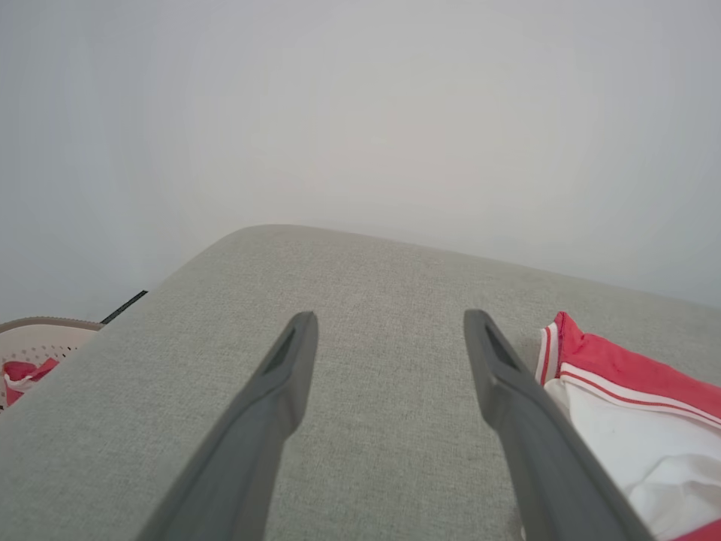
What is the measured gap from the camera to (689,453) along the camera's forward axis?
202 mm

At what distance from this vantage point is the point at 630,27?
433mm

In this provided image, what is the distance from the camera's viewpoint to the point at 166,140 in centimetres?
69.4

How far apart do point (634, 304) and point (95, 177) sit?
906mm

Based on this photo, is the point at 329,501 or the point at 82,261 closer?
the point at 329,501

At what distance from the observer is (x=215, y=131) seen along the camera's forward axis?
0.661 metres

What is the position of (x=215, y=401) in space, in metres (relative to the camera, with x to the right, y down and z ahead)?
(-0.098, 0.089, 0.261)

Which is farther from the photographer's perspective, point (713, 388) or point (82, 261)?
point (82, 261)

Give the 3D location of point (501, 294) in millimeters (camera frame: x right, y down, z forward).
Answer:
(149, 26, 383)

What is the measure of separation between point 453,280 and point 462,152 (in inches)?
10.86

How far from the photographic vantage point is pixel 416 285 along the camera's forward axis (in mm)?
385

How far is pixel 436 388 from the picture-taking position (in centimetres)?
27.1

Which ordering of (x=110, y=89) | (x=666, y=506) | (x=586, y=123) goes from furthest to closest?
(x=110, y=89), (x=586, y=123), (x=666, y=506)

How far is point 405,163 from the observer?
0.609 metres

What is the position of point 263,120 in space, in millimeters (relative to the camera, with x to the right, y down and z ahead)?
(-164, -252, 629)

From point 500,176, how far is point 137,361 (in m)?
0.539

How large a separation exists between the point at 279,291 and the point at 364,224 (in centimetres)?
34.3

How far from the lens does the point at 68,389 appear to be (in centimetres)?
27.1

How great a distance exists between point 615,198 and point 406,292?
0.431 metres

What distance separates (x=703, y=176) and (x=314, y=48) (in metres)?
0.627

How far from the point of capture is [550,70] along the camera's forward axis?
487 millimetres

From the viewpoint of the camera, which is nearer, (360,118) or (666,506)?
(666,506)

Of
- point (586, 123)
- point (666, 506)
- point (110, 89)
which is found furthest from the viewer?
point (110, 89)
